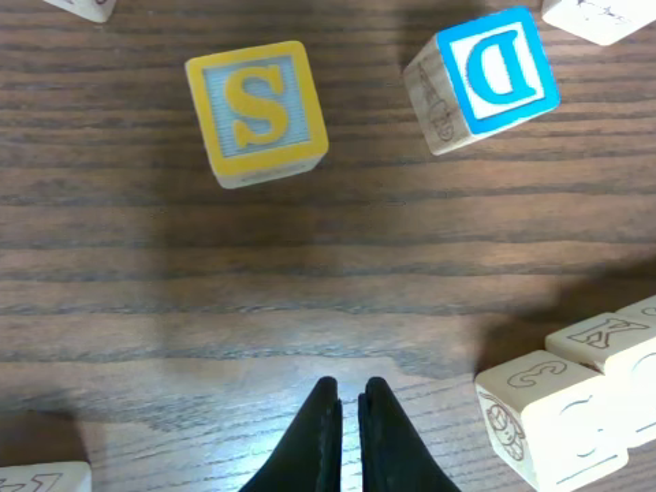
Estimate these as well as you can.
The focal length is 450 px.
From where this photo was taken, how far away is the point at [514, 462]? I need it in centimetres. Digits only. 13.8
Estimate depth: the point at [619, 248]. I need it in centimetres. Digits only. 16.1
depth from camera for the point at [574, 421]
I need it in centimetres. Digits only. 12.7
Distance of the point at [530, 275] from the lens? I need it in centimetres. Digits only. 15.6
